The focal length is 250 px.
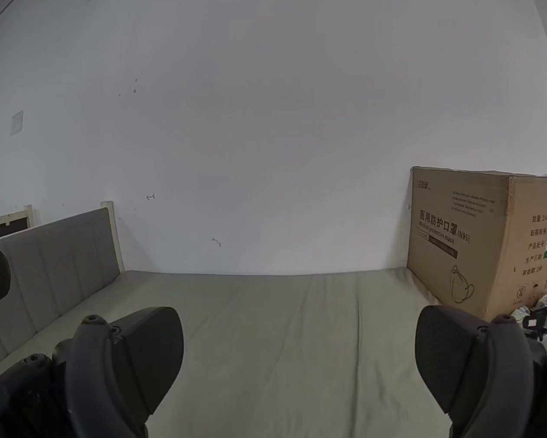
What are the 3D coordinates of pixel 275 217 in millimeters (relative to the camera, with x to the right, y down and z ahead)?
(8, -8, 1097)

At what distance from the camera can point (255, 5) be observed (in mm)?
880

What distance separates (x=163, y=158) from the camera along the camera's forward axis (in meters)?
1.08

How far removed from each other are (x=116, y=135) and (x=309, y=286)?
120.5 cm

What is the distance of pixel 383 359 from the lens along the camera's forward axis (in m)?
0.55

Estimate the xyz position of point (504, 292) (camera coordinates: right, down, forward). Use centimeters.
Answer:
(65.5, 23.1, 47.6)

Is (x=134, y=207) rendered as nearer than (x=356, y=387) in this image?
No

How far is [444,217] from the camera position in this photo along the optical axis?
29.75 inches

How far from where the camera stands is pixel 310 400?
0.46 m

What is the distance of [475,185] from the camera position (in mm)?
564

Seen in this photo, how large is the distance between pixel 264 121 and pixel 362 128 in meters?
0.43

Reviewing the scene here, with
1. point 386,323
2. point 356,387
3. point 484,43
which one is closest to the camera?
point 356,387

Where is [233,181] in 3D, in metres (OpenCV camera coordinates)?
(-0.178, -0.164, 1.077)

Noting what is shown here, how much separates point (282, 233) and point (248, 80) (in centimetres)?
70.5

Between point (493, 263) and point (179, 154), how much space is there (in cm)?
126.5

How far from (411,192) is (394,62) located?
63.0 centimetres

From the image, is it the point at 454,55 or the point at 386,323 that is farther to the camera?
the point at 454,55

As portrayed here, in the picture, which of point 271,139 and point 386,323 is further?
point 271,139

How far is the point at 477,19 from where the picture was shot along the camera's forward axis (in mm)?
734

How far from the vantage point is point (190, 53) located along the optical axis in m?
0.96

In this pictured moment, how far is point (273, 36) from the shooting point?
915 millimetres

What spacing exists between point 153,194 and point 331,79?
991 mm

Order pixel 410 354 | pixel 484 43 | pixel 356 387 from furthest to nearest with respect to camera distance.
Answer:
pixel 484 43 → pixel 410 354 → pixel 356 387
